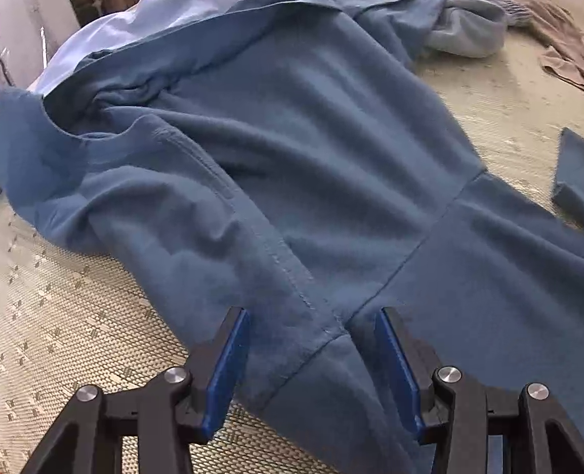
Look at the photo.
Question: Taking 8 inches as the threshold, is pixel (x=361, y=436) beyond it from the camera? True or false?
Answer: false

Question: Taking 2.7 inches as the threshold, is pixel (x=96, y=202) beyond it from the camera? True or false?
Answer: true

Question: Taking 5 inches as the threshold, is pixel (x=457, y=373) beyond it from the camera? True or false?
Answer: false

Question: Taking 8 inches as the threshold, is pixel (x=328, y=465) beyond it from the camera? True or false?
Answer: false

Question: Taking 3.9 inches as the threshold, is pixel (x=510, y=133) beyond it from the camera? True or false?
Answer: true

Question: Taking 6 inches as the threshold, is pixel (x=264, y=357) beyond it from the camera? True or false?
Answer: false

